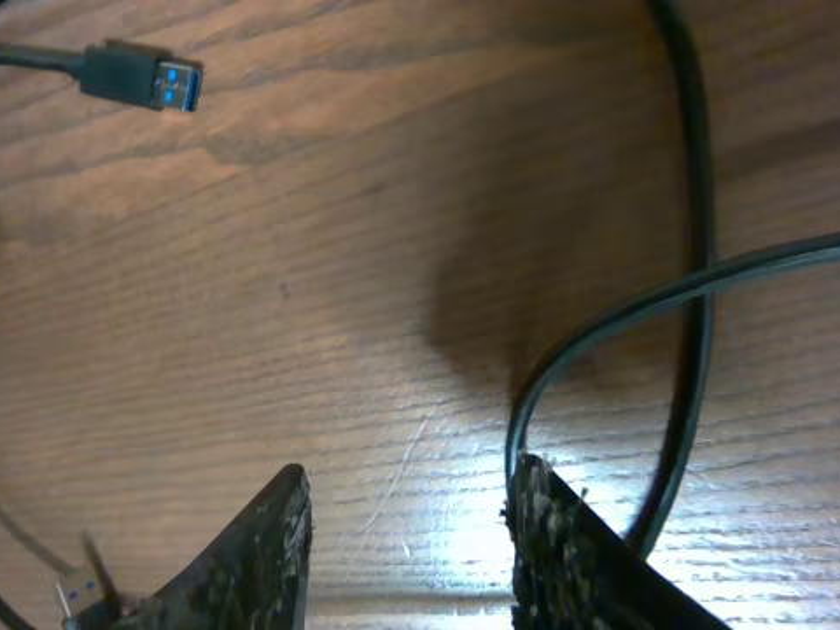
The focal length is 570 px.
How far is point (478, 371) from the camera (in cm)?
14.2
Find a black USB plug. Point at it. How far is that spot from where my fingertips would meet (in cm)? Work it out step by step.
Where the fingertips would meet: at (396, 521), depth ≈ 9.5 cm
Black USB plug: at (135, 76), depth ≈ 16.7 cm
Forward = object depth - fingertip depth = 16.7 - 9.5 = 7.2 cm
Right of the fingertips ≈ -7.7 cm
Down from the fingertips ≈ -10.5 cm
Distance = √(forward² + right² + down²) = √(7.2² + (-7.7)² + (-10.5)²) = 14.9 cm
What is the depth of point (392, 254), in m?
0.15
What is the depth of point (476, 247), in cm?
14.1
